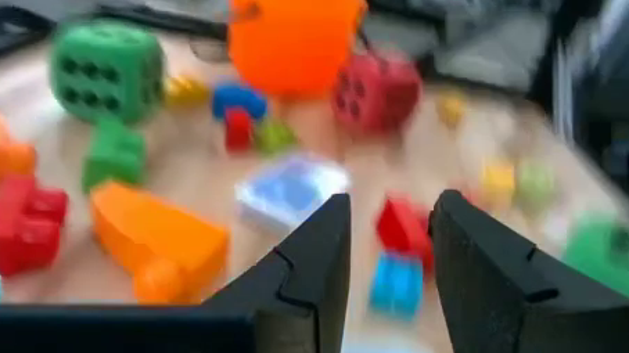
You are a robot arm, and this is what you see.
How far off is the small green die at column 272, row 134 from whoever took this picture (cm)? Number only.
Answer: 44.5
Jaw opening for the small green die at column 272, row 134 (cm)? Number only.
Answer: 3.5
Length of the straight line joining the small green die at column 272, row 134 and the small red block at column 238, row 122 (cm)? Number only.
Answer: 3.5
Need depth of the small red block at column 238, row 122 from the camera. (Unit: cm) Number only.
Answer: 42.8
